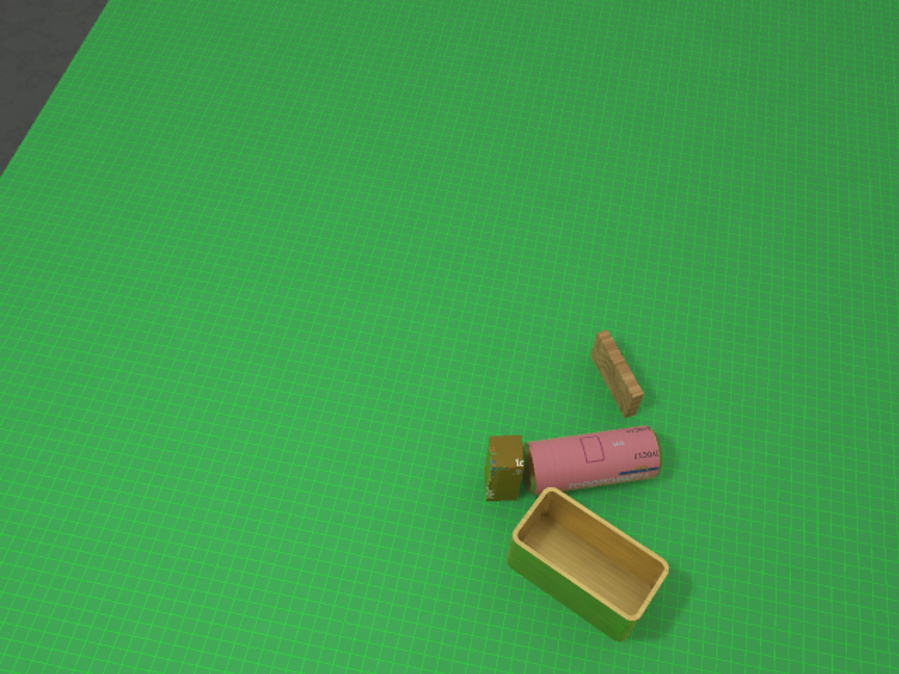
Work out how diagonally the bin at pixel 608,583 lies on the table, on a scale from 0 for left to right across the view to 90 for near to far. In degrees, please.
36 deg
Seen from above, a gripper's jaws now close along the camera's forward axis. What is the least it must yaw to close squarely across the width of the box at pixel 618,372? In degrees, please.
69 deg
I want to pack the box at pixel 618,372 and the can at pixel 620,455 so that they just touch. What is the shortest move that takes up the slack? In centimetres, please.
2.7 cm
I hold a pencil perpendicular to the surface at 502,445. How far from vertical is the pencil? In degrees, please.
0 deg
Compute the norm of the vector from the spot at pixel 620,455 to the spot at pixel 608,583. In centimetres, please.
12.3 cm
